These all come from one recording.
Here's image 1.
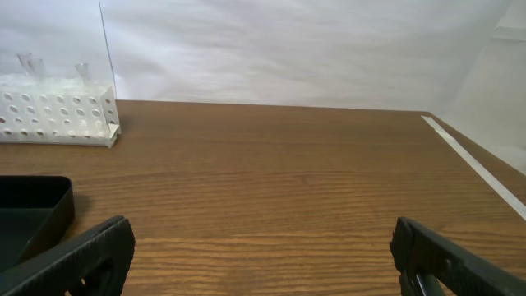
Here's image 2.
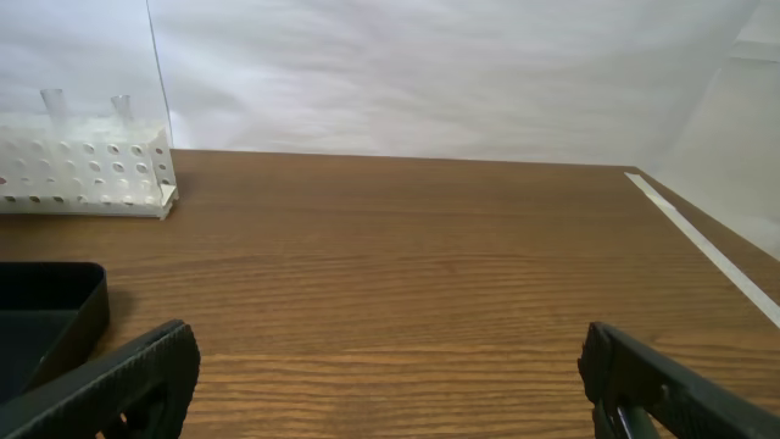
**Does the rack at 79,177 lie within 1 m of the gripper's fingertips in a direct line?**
yes

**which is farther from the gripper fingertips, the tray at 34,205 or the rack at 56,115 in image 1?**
the rack

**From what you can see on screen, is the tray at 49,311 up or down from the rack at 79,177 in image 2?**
down

